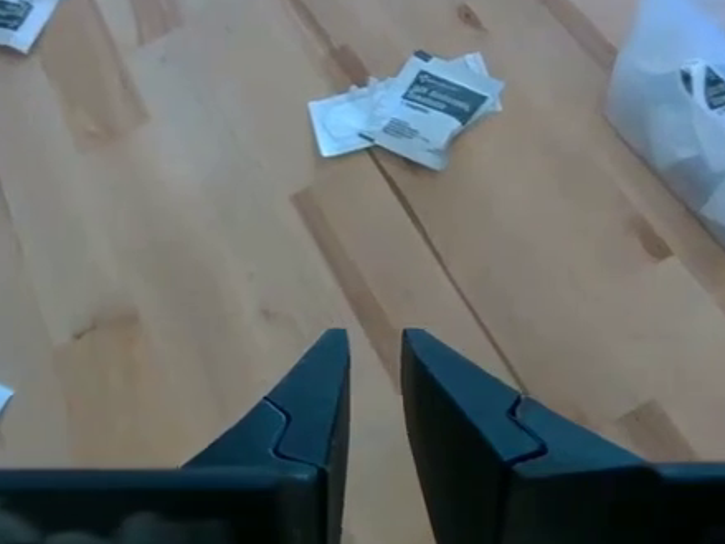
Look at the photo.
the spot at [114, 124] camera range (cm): 27.9
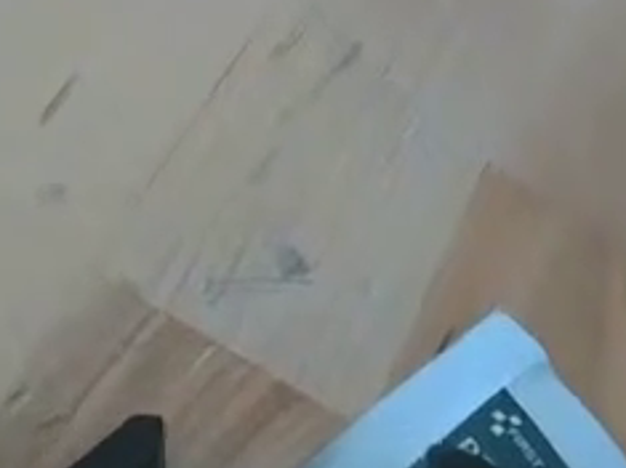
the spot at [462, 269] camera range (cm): 12.4
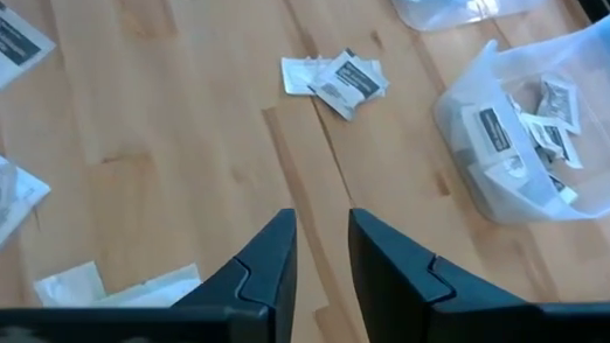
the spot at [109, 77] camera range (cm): 27.8
